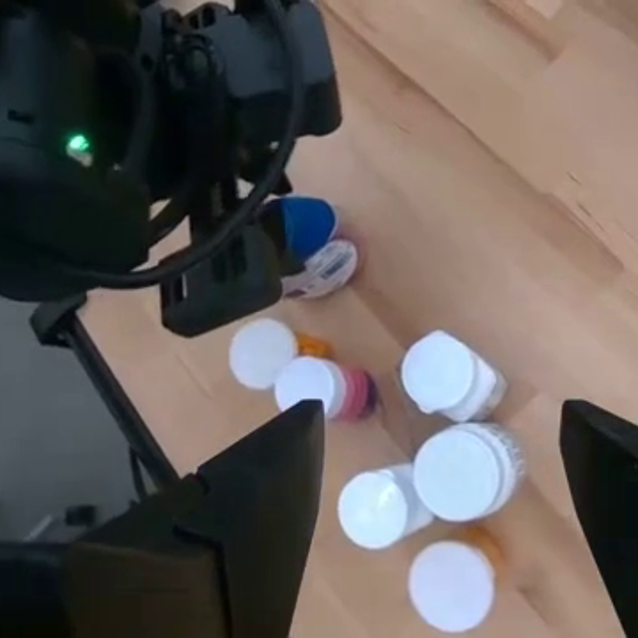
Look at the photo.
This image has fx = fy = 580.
The white cap @ 452,583 lies ahead of the gripper tips, along the gripper axis, by 136 millimeters.
Pointing the fingers straight at the white cap @ 452,583 calls for a shift of 19 millimeters right and 176 millimeters down.
